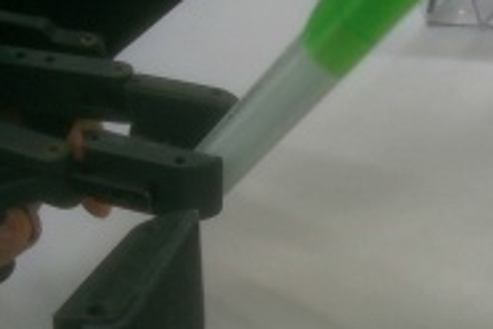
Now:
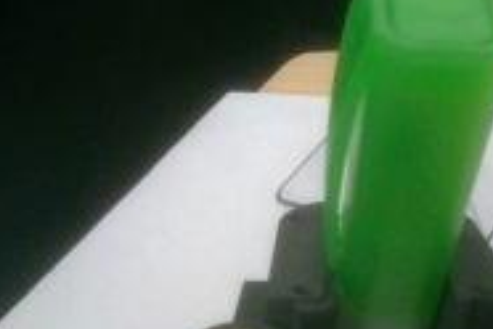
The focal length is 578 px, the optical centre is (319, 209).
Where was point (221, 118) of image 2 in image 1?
out of view
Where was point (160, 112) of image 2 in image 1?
out of view
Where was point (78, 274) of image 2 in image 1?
[142, 53]
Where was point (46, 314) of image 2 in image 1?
hidden
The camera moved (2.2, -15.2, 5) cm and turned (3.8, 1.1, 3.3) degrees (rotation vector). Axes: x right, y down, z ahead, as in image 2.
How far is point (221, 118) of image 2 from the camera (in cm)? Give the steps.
Match in image 1: out of view, so can't triangulate
Estimated depth ≈ 56.7 cm
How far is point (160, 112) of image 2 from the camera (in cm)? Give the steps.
Match in image 1: out of view, so can't triangulate
Estimated depth ≈ 122.1 cm
